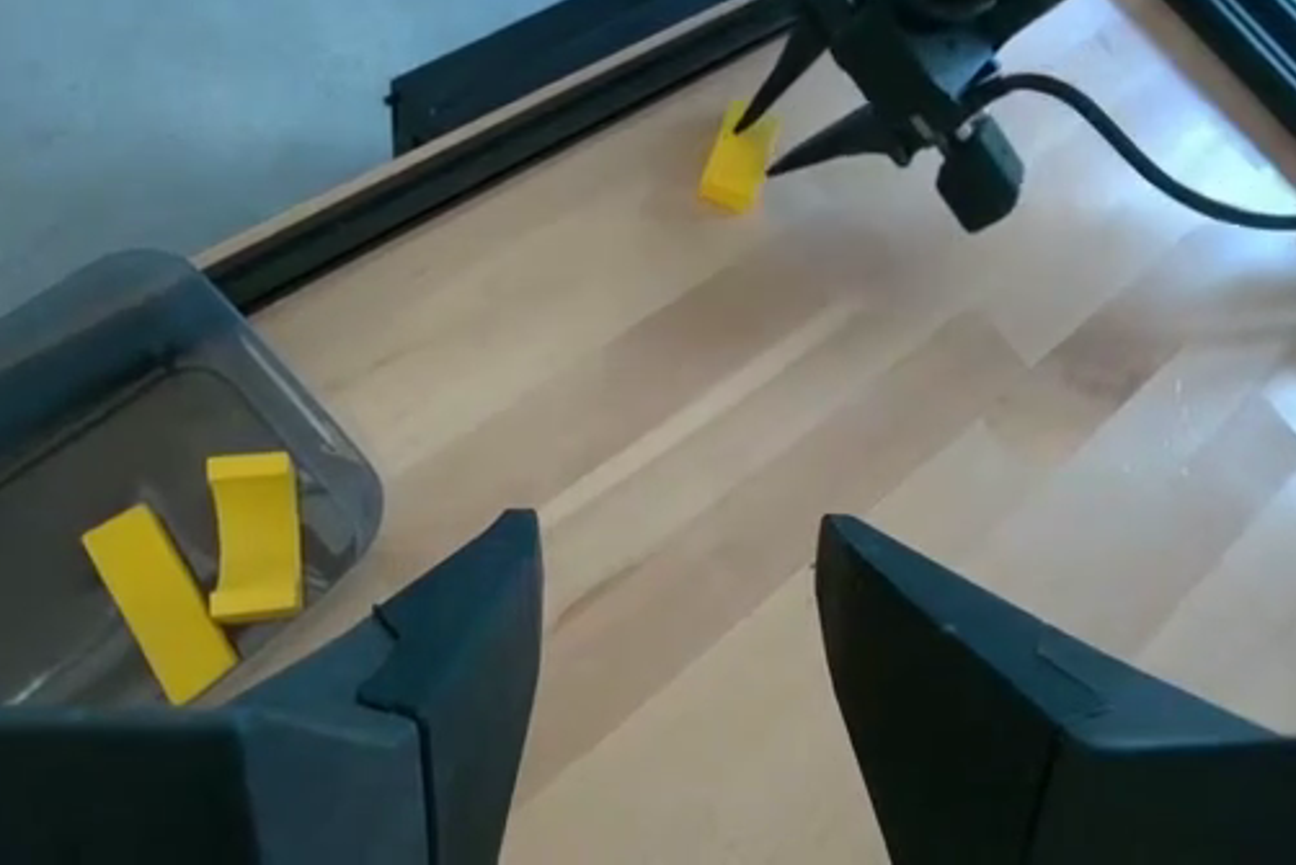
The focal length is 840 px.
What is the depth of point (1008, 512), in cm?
42.5
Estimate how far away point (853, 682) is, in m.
0.092
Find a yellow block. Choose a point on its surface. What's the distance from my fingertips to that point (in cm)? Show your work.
Where the fingertips would meet: pixel (683, 555), depth: about 11.0 cm
Yellow block: pixel (148, 579), depth: about 31.2 cm
Ahead = object depth - fingertip depth = 31.2 - 11.0 = 20.2 cm
Right of the fingertips: about -18.2 cm
Down from the fingertips: about 4.5 cm
Distance = sqrt(ahead^2 + right^2 + down^2) = sqrt(20.2^2 + (-18.2)^2 + 4.5^2) = 27.6 cm
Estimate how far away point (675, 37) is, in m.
0.461
